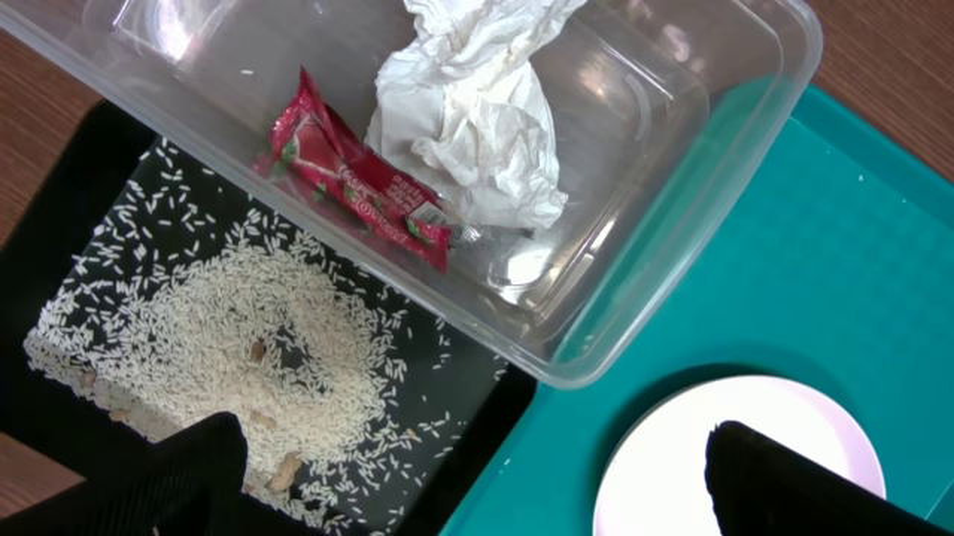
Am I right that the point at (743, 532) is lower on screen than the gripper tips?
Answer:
yes
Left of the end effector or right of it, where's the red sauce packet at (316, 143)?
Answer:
left
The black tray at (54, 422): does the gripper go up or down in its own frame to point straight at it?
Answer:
down
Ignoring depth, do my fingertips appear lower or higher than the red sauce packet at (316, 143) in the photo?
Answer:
lower
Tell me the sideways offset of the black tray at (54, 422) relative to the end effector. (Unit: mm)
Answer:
left 253 mm
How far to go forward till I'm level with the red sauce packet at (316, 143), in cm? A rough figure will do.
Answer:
18 cm
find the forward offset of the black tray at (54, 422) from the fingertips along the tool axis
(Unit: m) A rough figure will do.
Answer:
0.14 m
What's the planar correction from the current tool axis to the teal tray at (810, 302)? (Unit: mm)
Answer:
right 213 mm, down 83 mm
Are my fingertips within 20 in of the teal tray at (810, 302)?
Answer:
yes
